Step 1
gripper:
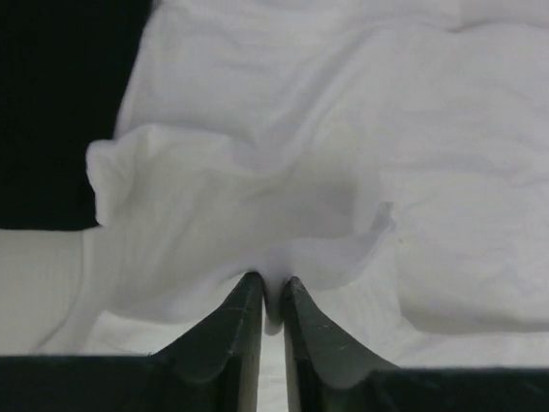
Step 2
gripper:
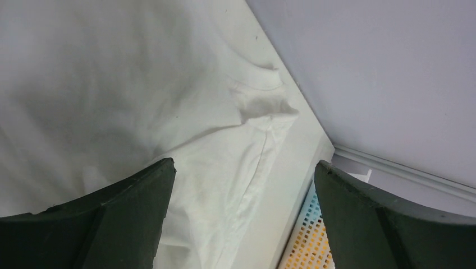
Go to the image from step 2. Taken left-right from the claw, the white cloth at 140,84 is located 5 cm to the left.
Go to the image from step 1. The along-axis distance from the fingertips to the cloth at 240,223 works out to 11 cm.
